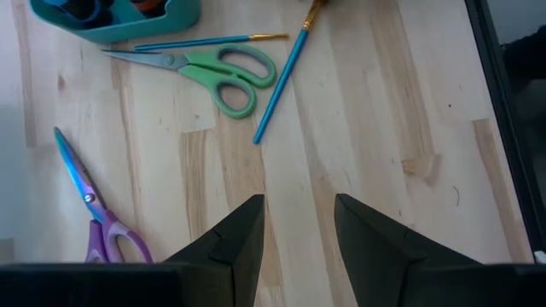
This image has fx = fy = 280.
Does nudging the green scissors at 200,65 on its left side, as the camera sees it, move it closer or farther, relative to the purple scissors at 107,227? Answer: farther
If the photo is trimmed a little at a time from the top, which of the purple scissors at 107,227 or the green scissors at 200,65 gets cut off first? Answer: the green scissors
To separate the purple scissors at 107,227 from the green scissors at 200,65 by inserting the gripper between them, on which side of the purple scissors at 107,227 does it enter in the image, right or left? Answer: right
